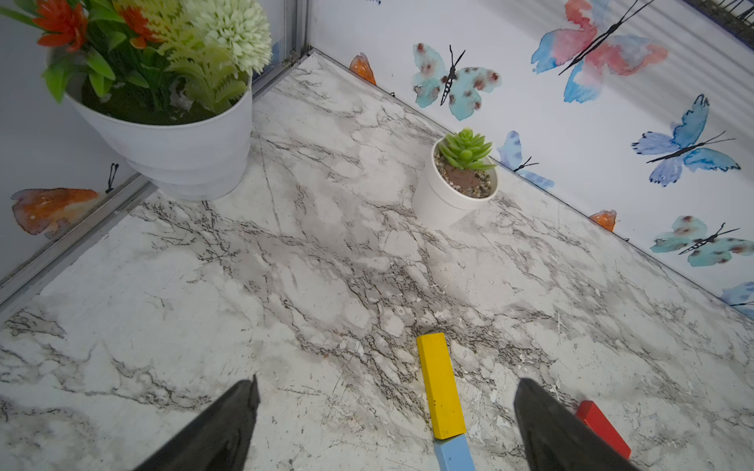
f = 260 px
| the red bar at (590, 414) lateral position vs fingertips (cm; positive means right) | +25 |
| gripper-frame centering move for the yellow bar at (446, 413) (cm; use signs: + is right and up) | (+7, -17) |
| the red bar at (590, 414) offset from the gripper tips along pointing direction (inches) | 5 |
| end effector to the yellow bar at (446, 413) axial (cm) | 10 |
